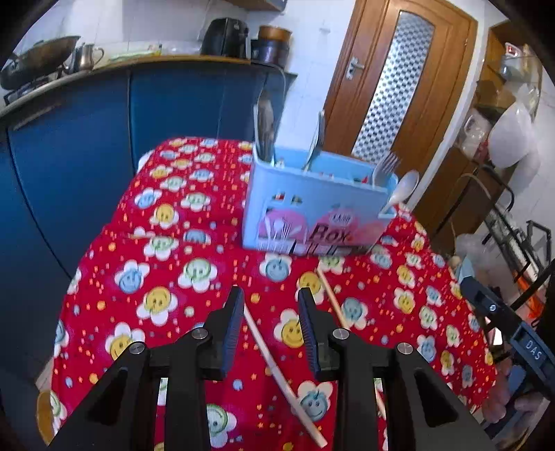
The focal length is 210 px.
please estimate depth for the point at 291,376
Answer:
157 millimeters from the camera.
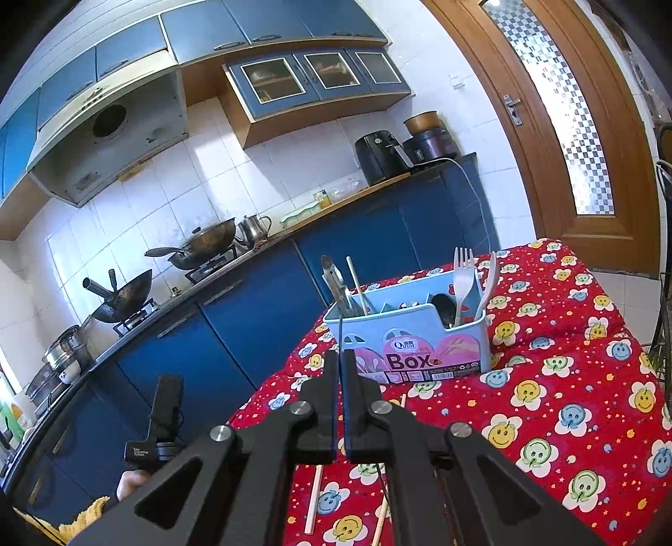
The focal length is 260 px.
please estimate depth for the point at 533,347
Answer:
253 millimeters from the camera.
